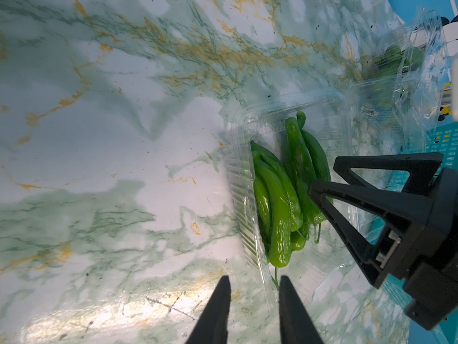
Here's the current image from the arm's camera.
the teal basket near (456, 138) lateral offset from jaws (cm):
35.3 right
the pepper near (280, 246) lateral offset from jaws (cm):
2.7 right
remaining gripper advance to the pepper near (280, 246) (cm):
7.2
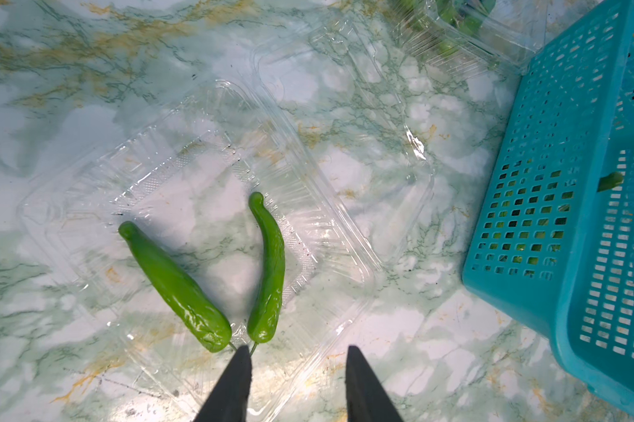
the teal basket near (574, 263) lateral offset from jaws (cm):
18.8 right
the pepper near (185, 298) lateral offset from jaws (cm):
6.9 left
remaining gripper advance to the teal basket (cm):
8.8
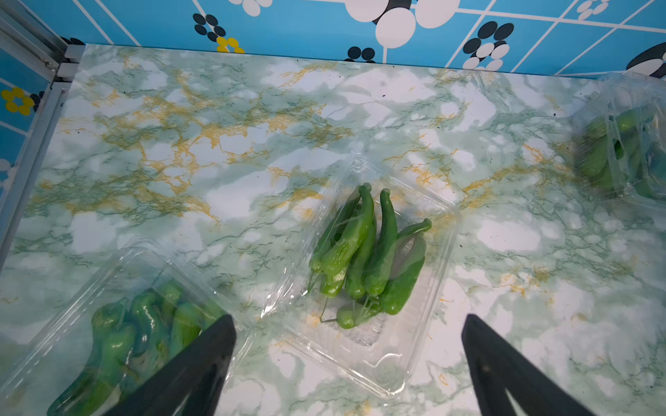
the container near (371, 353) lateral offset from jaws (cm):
2.9 right
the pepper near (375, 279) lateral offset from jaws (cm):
3.0 right
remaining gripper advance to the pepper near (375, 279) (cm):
9.8
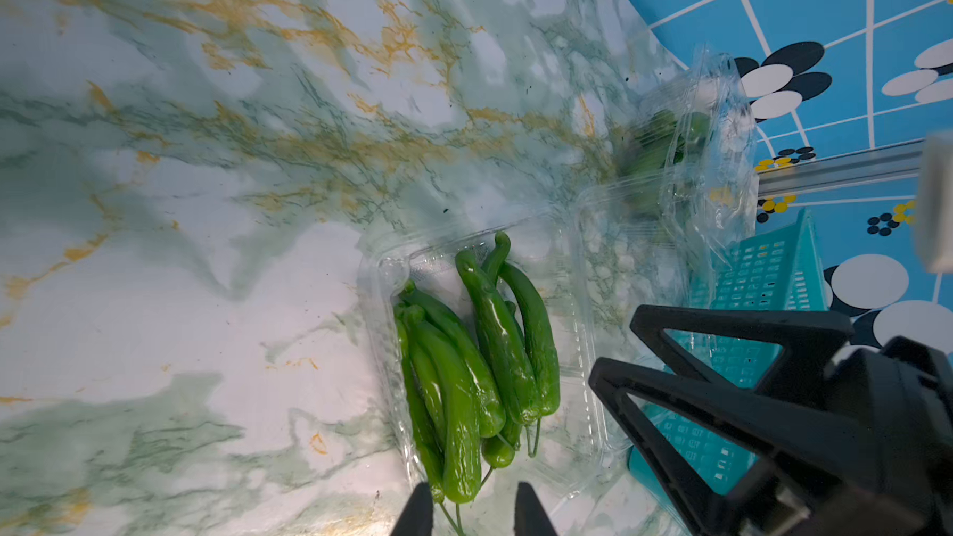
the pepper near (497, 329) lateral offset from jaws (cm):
1.9 right
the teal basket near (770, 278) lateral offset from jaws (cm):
30.6 right
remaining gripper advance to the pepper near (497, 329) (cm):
12.0
